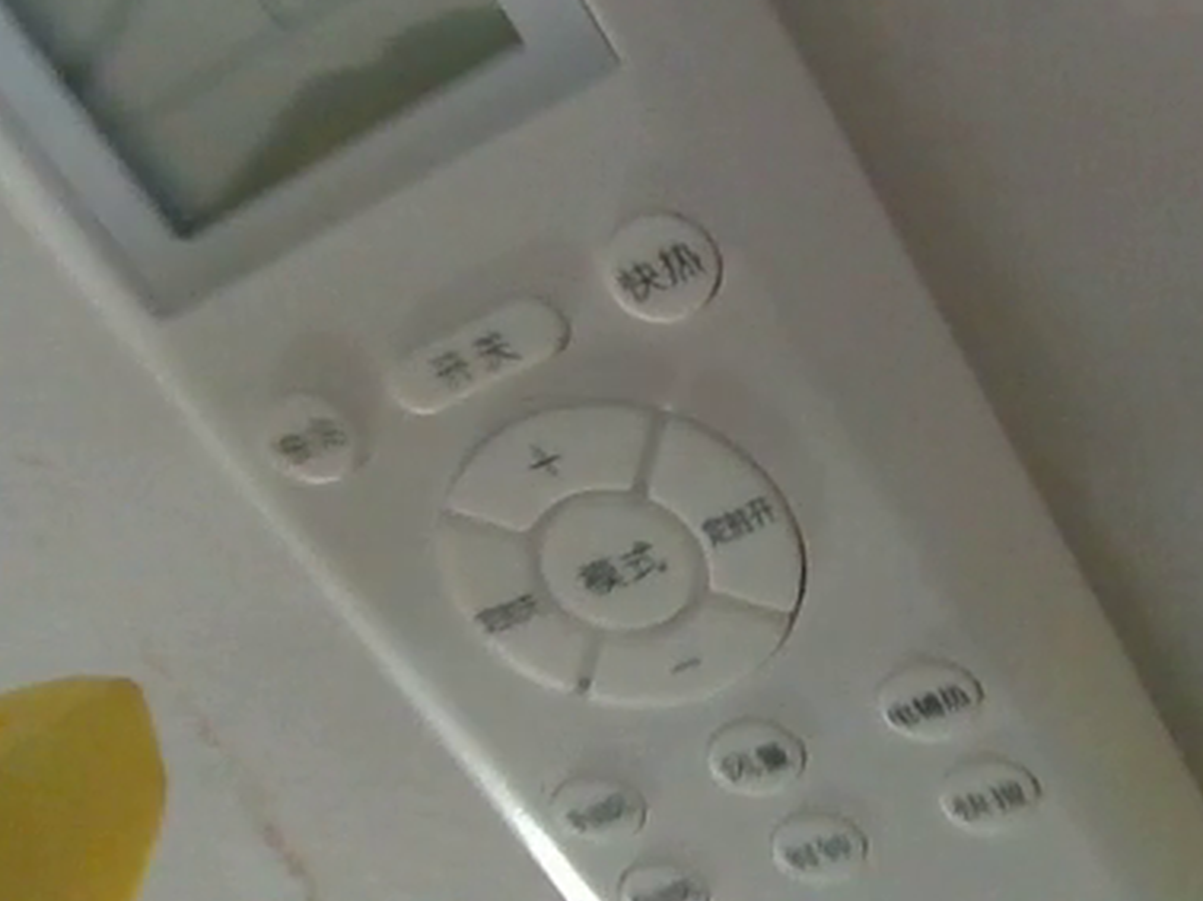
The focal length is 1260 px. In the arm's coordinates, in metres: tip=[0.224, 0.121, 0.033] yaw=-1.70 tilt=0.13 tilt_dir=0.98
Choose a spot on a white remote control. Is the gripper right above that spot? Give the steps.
White remote control: at (510, 265)
Spot straight below the gripper: (764, 714)
Error right in the picture ≈ -0.017 m
Error up in the picture ≈ 0.037 m
Picture right, in the arm's axes = (cos(yaw), sin(yaw)) = (cos(-1.70), sin(-1.70)) = (-0.129, -0.992)
Picture up, in the arm's axes = (-sin(yaw), cos(yaw)) = (0.992, -0.129)
Move = error right × picture right + error up × picture up = -0.017 × (-0.129, -0.992) + 0.037 × (0.992, -0.129) = (0.039, 0.012) m
New position = tip + move = (0.224, 0.121) + (0.039, 0.012) = (0.263, 0.133) m
Length of the move = √(0.039² + 0.012²) = 0.041 m
Lined up (within 0.02 m)? 0.041 ≥ 0.02, so no
